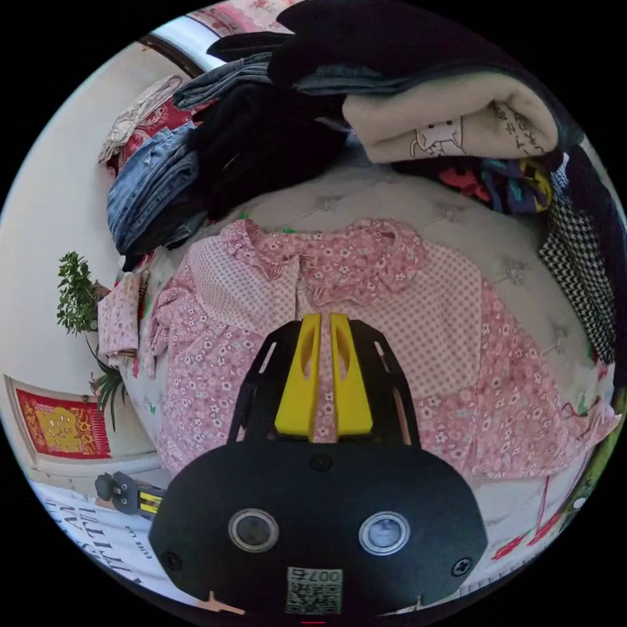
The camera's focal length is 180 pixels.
Input: Depth check: which is nearer the camera, the surface at (339, 236) or the surface at (364, 466)?
Output: the surface at (364, 466)
Input: Depth check: which is nearer the camera, the surface at (398, 219) or the surface at (288, 400)?
Output: the surface at (288, 400)
Input: Depth check: which is nearer the camera, the surface at (420, 401) or the surface at (417, 270)?
Output: the surface at (420, 401)
Input: Could you check if the surface at (401, 357) is closer to the camera than 0.3 m? Reply YES or NO.
Output: YES
